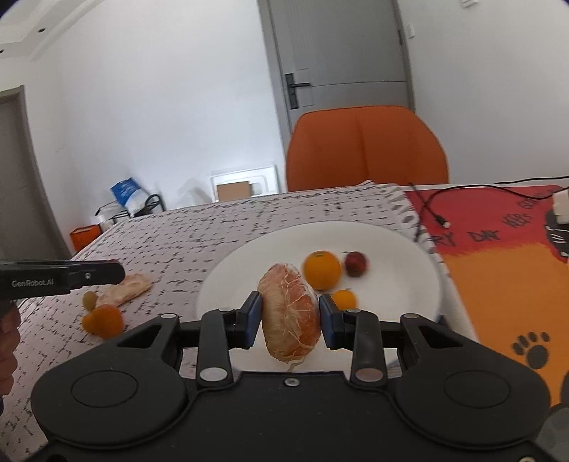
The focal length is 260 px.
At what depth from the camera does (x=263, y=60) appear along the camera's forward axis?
1.42 m

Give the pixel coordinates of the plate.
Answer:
[256,270]

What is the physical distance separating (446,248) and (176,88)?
6.258ft

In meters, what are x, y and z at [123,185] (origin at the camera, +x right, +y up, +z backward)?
(-1.303, 0.381, -1.726)

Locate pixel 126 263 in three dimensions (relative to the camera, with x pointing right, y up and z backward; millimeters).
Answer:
(-270, -47, -369)

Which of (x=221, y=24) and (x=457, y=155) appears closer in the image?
(x=457, y=155)

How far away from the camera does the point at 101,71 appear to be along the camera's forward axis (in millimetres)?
1431

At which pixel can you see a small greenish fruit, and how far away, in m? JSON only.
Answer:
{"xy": [90, 299], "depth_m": 0.264}

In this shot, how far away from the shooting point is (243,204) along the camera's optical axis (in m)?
0.53

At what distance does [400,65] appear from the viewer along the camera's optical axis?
4.379ft

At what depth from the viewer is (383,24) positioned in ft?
3.98

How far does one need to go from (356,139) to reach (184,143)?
1.42 meters

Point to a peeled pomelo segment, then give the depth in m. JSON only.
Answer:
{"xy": [290, 320], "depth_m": 0.118}

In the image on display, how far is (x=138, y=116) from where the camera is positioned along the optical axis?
5.358ft

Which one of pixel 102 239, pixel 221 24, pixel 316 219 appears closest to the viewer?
pixel 316 219

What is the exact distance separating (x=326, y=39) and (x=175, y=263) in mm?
1622

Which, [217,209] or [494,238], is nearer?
[494,238]

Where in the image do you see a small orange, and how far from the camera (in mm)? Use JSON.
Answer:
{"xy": [344, 299], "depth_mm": 201}

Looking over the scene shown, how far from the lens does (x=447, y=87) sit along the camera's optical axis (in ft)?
3.16

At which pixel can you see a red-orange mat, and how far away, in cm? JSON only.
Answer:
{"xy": [498, 256], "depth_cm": 25.4}

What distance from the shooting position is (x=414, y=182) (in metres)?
0.71

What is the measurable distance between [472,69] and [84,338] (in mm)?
1322

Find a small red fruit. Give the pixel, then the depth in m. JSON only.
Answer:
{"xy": [356, 263], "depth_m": 0.253}
